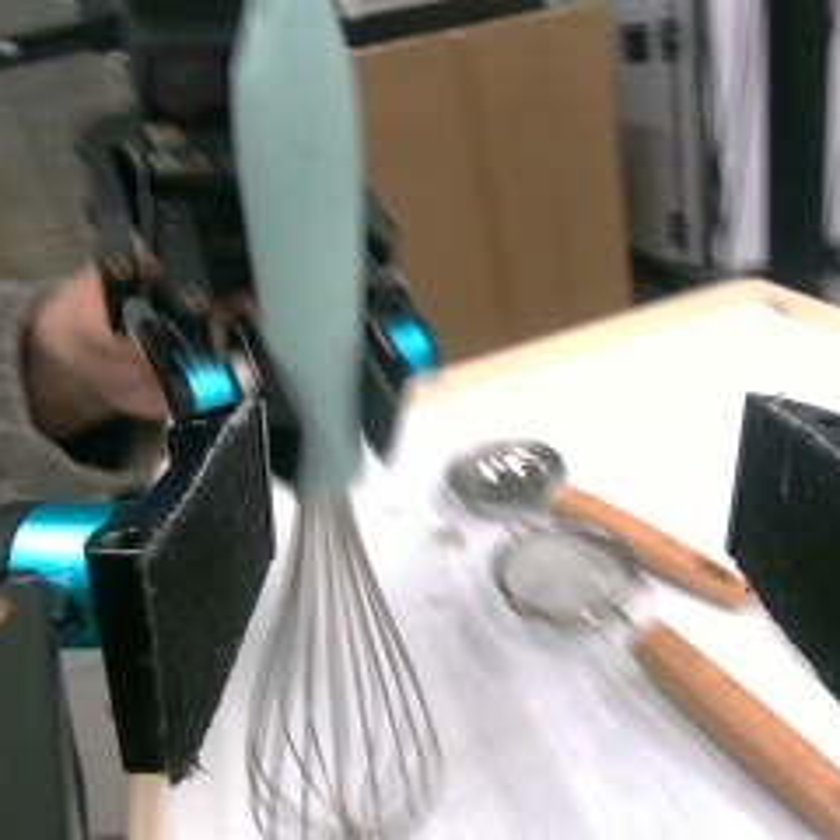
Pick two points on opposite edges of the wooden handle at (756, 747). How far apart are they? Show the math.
True span ≈ 2.0 cm
Edge pixels: (743, 762), (781, 721)
Span in the image = √((781 − 743)² + (762 − 721)²) = 56 px
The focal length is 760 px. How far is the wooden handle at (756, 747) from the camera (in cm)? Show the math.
Depth = focal length × true span ÷ span in the image = 760 × 2.0 ÷ 56 = 27.1 cm
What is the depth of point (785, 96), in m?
1.292
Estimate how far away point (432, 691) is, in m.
0.349
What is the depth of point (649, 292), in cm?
236.5
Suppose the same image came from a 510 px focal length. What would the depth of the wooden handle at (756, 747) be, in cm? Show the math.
Depth = focal length × true span ÷ span in the image = 510 × 2.0 ÷ 56 = 18.2 cm
